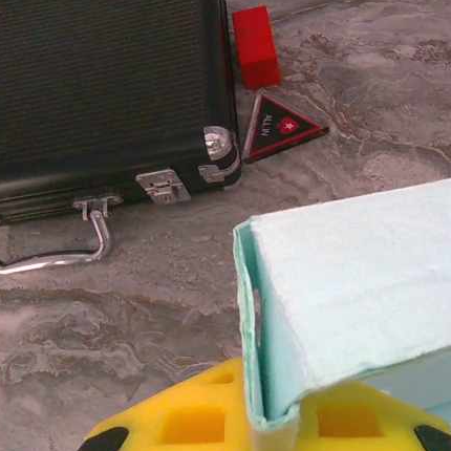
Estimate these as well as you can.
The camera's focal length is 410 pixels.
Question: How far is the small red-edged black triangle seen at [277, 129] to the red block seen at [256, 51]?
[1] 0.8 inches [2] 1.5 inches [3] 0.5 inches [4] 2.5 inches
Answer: 4

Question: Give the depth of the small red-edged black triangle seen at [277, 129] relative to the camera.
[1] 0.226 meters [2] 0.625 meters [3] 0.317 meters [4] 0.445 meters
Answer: 3

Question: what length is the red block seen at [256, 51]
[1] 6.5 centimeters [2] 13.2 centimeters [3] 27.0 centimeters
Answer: 1

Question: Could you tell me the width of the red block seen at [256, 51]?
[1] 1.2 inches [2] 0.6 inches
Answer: 1

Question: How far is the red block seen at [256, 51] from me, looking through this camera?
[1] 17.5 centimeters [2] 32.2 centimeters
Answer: 2

